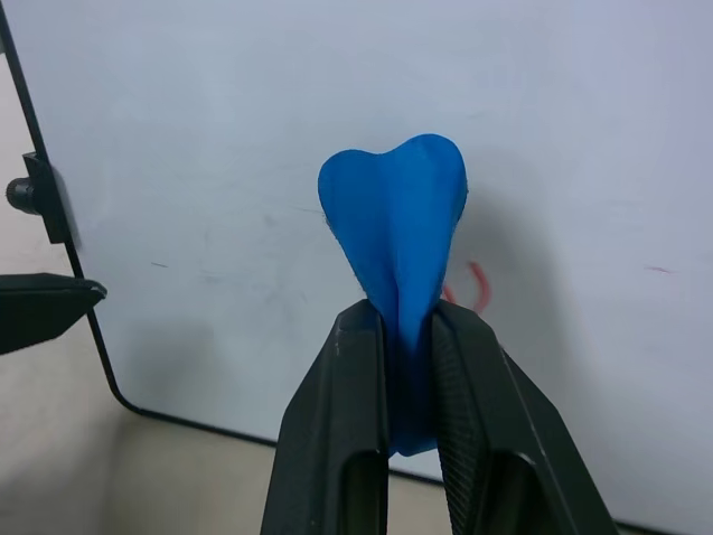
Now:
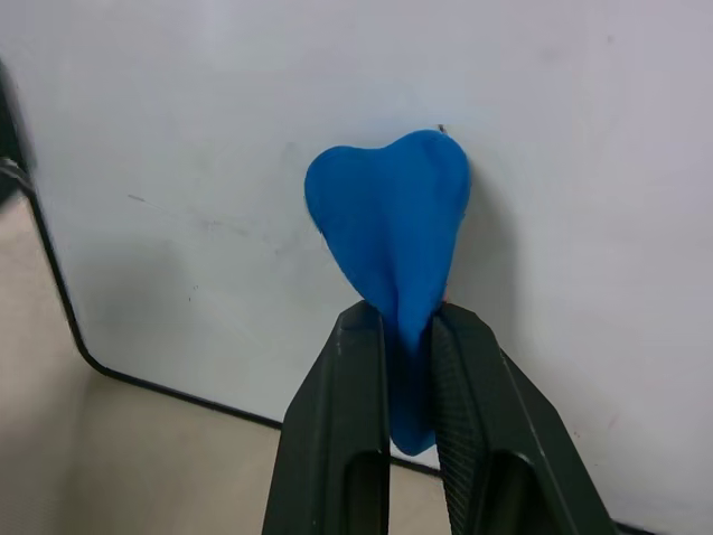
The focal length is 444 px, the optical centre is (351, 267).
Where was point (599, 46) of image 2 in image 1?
[468, 109]
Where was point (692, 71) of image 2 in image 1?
[537, 121]
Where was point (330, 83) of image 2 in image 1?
[281, 151]
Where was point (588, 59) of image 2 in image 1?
[463, 119]
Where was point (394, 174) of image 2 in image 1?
moved
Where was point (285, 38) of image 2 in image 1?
[245, 122]
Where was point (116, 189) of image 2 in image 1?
[126, 246]
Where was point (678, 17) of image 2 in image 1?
[517, 86]
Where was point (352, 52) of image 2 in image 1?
[294, 128]
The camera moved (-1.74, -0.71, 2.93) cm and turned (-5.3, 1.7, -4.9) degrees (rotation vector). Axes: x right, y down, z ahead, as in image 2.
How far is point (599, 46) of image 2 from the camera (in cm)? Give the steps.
In image 1: (468, 109)
Lens distortion: small
Without the rotation = (468, 109) rotated by (5.3, -1.7, 4.9) degrees = (473, 73)
Parallax in x = 473 - 599 = -126 px
Pixels from centre = 473 - 351 = 122 px
Depth = (focal length · move right - pixels from centre · move ahead) / parallax = (444 · (-1.74) - 122 · 2.93) / (-126) = (-772.56 - 357.46) / (-126) = -1130.02 / (-126) = 9.0 cm
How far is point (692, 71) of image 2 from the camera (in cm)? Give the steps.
In image 1: (537, 121)
Lens distortion: small
Without the rotation = (537, 121) rotated by (5.3, -1.7, 4.9) degrees = (541, 93)
Parallax in x = 541 - 692 = -151 px
Pixels from centre = 541 - 351 = 190 px
Depth = (focal length · move right - pixels from centre · move ahead) / parallax = (444 · (-1.74) - 190 · 2.93) / (-151) = (-772.56 - 556.7) / (-151) = -1329.26 / (-151) = 8.8 cm
